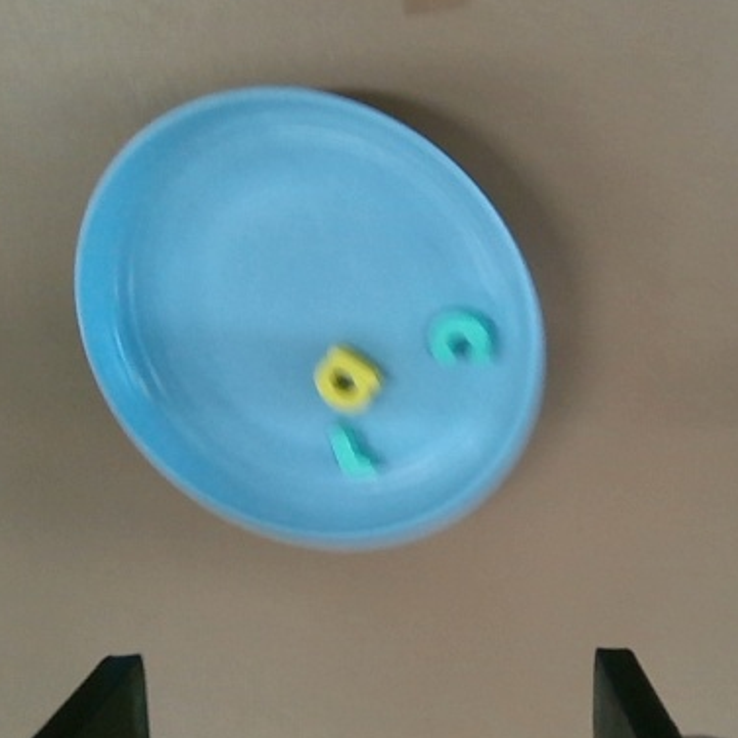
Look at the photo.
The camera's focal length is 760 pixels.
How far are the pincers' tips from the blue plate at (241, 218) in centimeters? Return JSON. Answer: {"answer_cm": 20.5}
